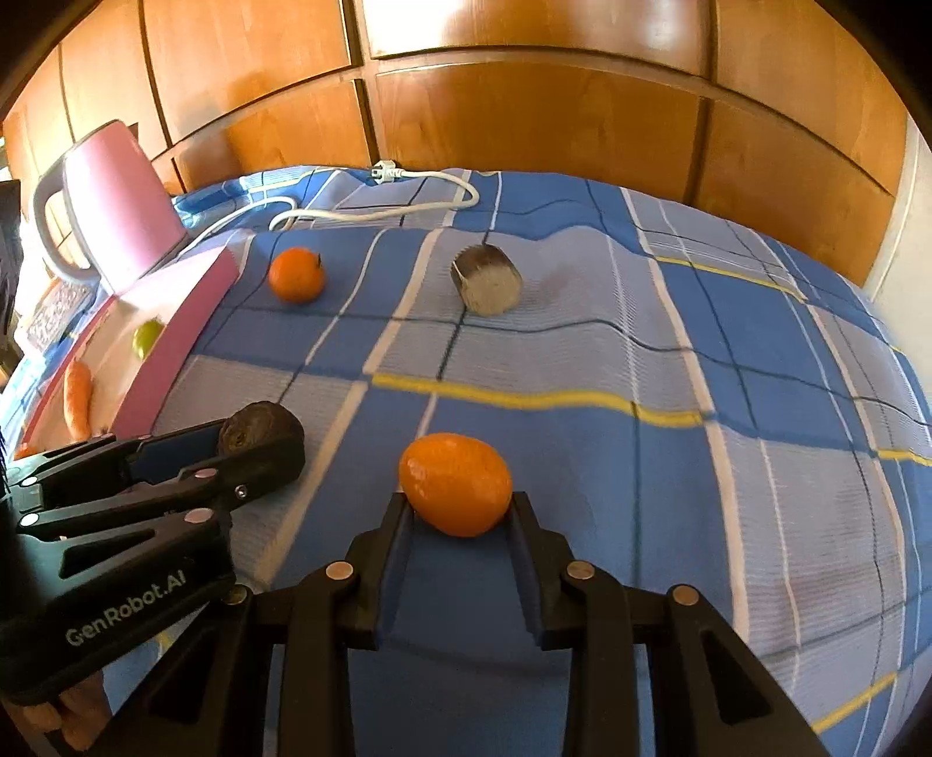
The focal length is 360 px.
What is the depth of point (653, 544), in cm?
10.9
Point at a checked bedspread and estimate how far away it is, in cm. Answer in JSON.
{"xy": [583, 361], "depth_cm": 16.0}
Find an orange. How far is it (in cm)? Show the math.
Position in the image: (456, 484)
Edges: (398, 471), (511, 499)
Size in the image = sqrt((511 - 398)**2 + (499 - 471)**2) = 116 px
Physical size ~ 3.7 cm
Distance = focal length * physical size / size in the image = 360 * 3.7 / 116 = 11.5 cm
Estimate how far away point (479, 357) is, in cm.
17.4
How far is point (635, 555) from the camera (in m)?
0.108
